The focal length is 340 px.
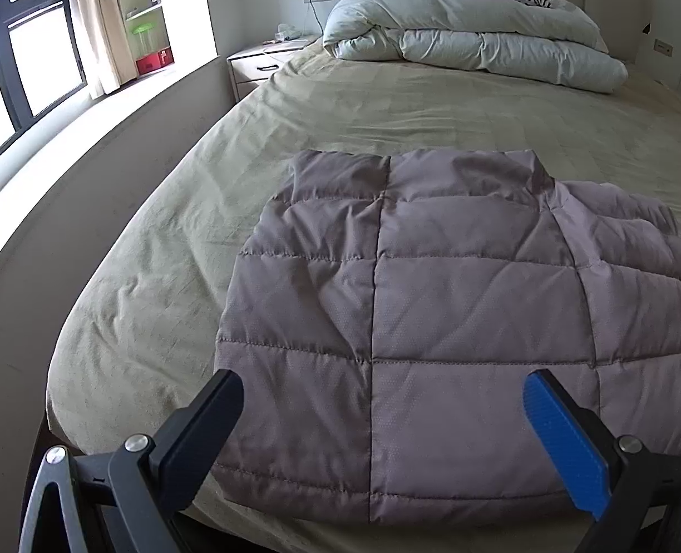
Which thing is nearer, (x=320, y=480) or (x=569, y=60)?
(x=320, y=480)

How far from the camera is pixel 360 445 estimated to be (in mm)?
174

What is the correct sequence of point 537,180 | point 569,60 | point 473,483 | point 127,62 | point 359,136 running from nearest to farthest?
1. point 473,483
2. point 537,180
3. point 359,136
4. point 569,60
5. point 127,62

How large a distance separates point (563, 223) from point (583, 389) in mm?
140

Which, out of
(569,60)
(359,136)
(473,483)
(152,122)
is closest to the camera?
(473,483)

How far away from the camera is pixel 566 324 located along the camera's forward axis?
0.566 ft

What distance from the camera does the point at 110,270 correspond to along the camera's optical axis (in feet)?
1.27

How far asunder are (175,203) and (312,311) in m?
0.36

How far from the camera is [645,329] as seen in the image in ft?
0.52

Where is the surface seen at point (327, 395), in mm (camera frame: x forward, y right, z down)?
(191, -8, 69)

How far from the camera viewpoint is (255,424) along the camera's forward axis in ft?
0.60

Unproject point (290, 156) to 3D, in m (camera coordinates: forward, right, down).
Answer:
(0.516, -0.082, -0.190)

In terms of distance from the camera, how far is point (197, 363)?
0.28 metres

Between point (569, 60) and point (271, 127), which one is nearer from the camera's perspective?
point (271, 127)

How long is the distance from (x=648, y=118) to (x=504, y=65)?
0.48 metres

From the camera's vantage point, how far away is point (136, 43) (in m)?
1.50

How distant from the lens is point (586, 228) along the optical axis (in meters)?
0.21

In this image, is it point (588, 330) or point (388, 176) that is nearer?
point (588, 330)

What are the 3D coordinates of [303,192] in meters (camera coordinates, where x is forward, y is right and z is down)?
(0.310, -0.035, -0.078)

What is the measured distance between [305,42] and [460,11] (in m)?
1.07

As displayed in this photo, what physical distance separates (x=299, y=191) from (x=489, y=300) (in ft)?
0.66

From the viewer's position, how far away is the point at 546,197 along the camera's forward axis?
26.6cm

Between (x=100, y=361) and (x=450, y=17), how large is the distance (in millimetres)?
1098
